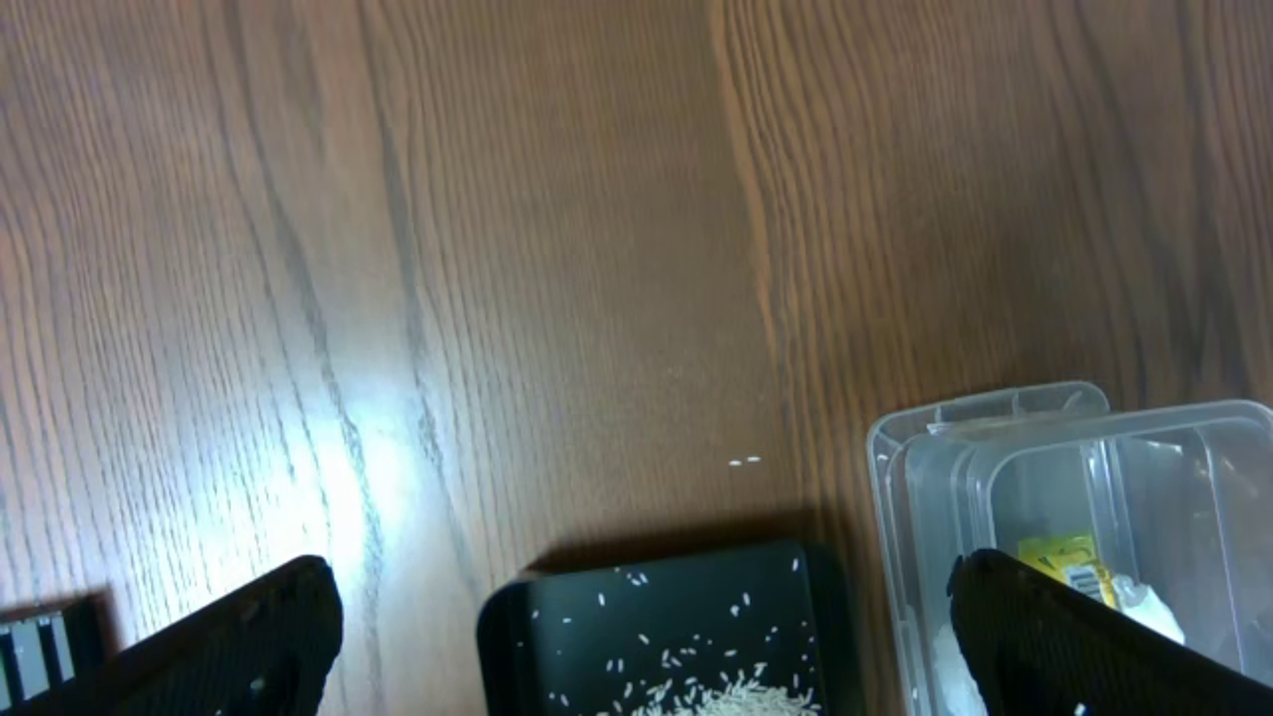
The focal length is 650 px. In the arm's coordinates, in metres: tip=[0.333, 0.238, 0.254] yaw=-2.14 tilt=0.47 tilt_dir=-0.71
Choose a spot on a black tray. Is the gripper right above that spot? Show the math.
Black tray: pixel (506, 617)
Spot straight below the gripper: (603, 425)
Gap right in the picture ≈ -0.052 m
Gap up in the picture ≈ -0.106 m
Picture right, in the arm's axes = (cos(yaw), sin(yaw)) = (cos(-2.14), sin(-2.14)) = (-0.539, -0.842)
Picture up, in the arm's axes = (-sin(yaw), cos(yaw)) = (0.842, -0.539)
Move = gap right × picture right + gap up × picture up = -0.052 × (-0.539, -0.842) + (-0.106) × (0.842, -0.539) = (-0.061, 0.101) m
New position = tip + move = (0.333, 0.238) + (-0.061, 0.101) = (0.272, 0.339) m
Distance to move = √((-0.061)² + 0.101²) = 0.118 m
Lined up (within 0.02 m)? 0.118 ≥ 0.02, so no
